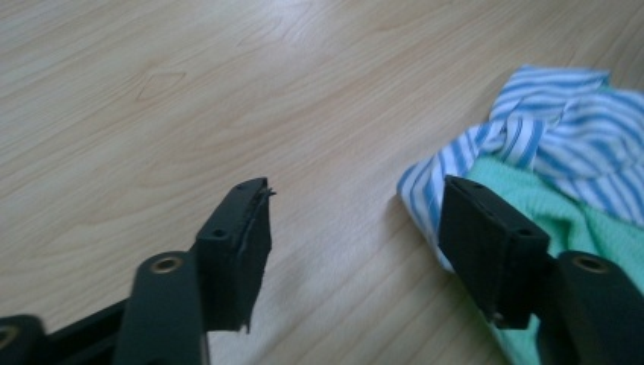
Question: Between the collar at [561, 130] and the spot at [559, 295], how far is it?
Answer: 0.12 m

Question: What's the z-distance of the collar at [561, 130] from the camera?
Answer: 0.15 m

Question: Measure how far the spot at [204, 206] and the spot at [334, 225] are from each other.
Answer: 0.06 m

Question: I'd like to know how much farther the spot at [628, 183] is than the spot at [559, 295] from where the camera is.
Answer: 0.08 m

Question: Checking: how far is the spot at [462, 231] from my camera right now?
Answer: 0.09 m

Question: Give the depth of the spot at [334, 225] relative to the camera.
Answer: 0.16 m

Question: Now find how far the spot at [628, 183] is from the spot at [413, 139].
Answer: 0.09 m

